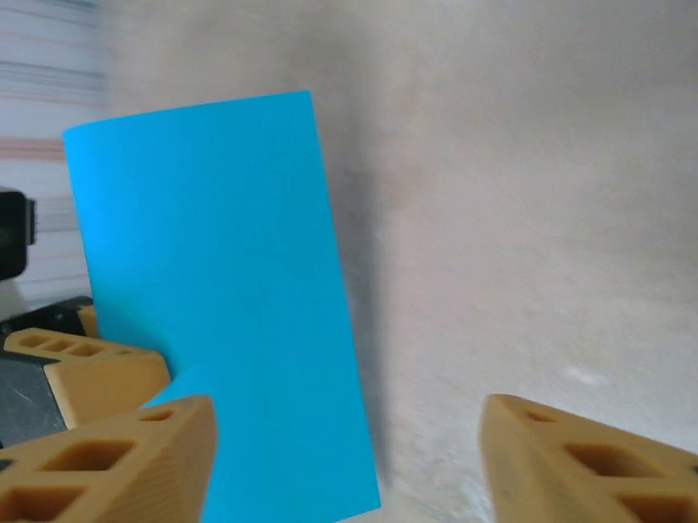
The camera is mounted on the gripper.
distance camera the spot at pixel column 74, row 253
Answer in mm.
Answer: about 642 mm
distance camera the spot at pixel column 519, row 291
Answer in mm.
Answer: about 148 mm
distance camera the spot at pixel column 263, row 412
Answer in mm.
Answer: about 188 mm
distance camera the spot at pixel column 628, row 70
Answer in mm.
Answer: about 115 mm
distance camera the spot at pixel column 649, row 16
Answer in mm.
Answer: about 110 mm
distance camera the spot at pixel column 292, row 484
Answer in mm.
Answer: about 195 mm
